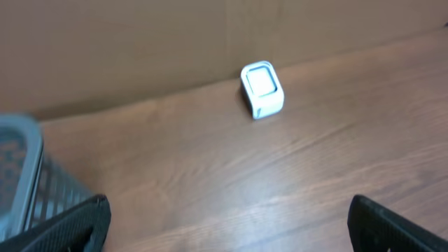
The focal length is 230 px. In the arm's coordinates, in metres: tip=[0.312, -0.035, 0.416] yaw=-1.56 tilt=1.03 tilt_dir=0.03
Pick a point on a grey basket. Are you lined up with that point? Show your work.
Grey basket: pixel (40, 192)
Spot straight below the gripper: below the picture
Gap right in the picture ≈ -0.233 m
Gap up in the picture ≈ 0.059 m
Picture right, in the arm's axes = (cos(yaw), sin(yaw)) = (cos(-1.56), sin(-1.56)) = (0.011, -1.000)
Picture up, in the arm's axes = (-sin(yaw), cos(yaw)) = (1.000, 0.011)
Move = gap right · picture right + gap up · picture up = -0.233 · (0.011, -1.000) + 0.059 · (1.000, 0.011) = (0.056, 0.234) m
Goal = tip + move = (0.312, -0.035) + (0.056, 0.234) = (0.368, 0.199) m
Length of the move = √(0.056² + 0.234²) = 0.241 m
Lined up (within 0.02 m)? 0.241 ≥ 0.02, so no
